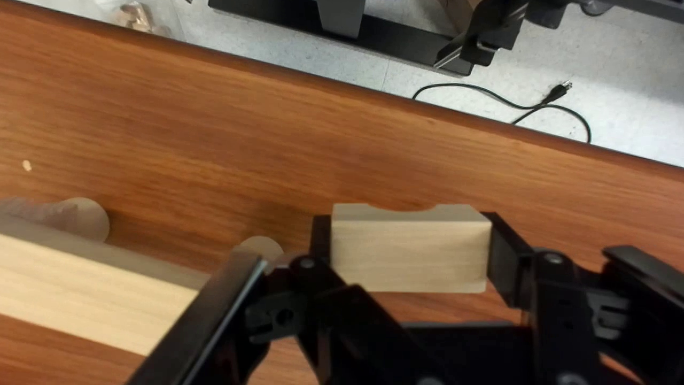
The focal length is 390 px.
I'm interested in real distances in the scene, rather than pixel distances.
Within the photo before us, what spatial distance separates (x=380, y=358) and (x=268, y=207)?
16.2cm

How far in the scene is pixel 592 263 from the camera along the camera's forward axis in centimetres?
23.0

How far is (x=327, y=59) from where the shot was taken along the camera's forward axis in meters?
0.948

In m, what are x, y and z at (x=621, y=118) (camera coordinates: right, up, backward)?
(0.677, 0.181, -0.954)

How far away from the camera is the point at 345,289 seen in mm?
99

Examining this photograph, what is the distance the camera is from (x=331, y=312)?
9.2 centimetres

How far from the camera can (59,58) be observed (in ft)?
0.695

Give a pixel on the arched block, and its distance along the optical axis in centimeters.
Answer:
(412,256), 15.6 centimeters

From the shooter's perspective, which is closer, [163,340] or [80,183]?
[163,340]

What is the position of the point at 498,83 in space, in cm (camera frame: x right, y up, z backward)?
(37.6, 26.6, -94.4)

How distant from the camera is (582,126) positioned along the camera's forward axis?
3.172 ft

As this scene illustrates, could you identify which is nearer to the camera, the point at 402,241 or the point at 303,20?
the point at 402,241

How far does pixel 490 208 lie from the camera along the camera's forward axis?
225 mm

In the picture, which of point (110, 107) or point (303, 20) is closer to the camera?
point (110, 107)

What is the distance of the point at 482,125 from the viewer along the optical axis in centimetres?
21.4

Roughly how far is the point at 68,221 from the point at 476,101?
93.5cm

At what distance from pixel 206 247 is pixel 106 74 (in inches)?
4.32

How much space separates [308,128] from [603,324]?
0.520 ft
